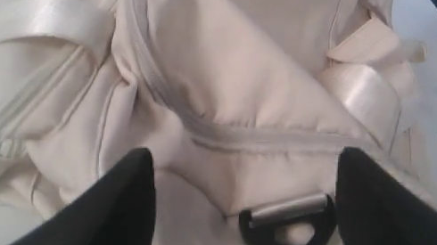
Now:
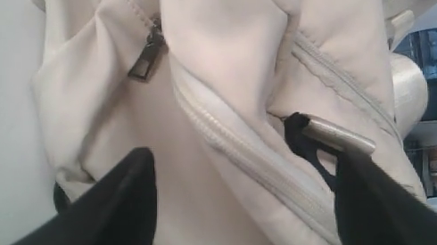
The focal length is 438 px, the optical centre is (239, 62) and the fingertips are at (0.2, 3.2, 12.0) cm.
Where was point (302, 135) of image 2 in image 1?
[252, 228]
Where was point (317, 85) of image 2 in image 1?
[263, 162]
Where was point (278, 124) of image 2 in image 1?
[235, 224]
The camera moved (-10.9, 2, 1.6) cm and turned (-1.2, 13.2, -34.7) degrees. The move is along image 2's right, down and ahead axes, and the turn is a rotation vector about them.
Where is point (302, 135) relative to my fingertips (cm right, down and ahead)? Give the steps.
Same point in image 1: (252, 228)
Lens distortion: small
Without the rotation = (252, 228) rotated by (1.2, -13.2, 34.7) degrees = (57, 172)
Parallax in x = 57 - 302 = -245 px
Pixels from centre = 57 - 239 = -182 px
Depth = (focal length * move right - pixels from centre * move ahead) / parallax = (438 * (-10.9) - (-182) * 1.6) / (-245) = (-4774.2 - (-291.2)) / (-245) = -4483 / (-245) = 18.3 cm
Right of the camera = (x - centre x) * depth / focal length = (302 - 239) * 18.3 / 438 = 2.6 cm
Down from the camera = (y - centre y) * depth / focal length = (135 - 62) * 18.3 / 438 = 3.1 cm
Offset = (right, down, depth) - fingertips = (2.6, 3.1, 18.3) - (0.2, 3.2, 12.0) = (2.4, -0.1, 6.3) cm
Between the fingers? no
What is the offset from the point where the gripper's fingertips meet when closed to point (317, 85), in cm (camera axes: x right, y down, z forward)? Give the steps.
Same point in image 1: (263, 162)
Lens distortion: small
Without the rotation = (263, 162) rotated by (1.2, -13.2, 34.7) degrees = (107, 121)
Parallax in x = 107 - 317 = -210 px
Pixels from centre = 107 - 239 = -132 px
Depth = (focal length * move right - pixels from centre * move ahead) / parallax = (438 * (-10.9) - (-132) * 1.6) / (-210) = (-4774.2 - (-211.2)) / (-210) = -4563 / (-210) = 21.7 cm
Right of the camera = (x - centre x) * depth / focal length = (317 - 239) * 21.7 / 438 = 3.9 cm
Down from the camera = (y - centre y) * depth / focal length = (85 - 62) * 21.7 / 438 = 1.1 cm
Offset = (right, down, depth) - fingertips = (3.9, 1.1, 21.7) - (0.2, 3.2, 12.0) = (3.7, -2.1, 9.7) cm
Between the fingers? no
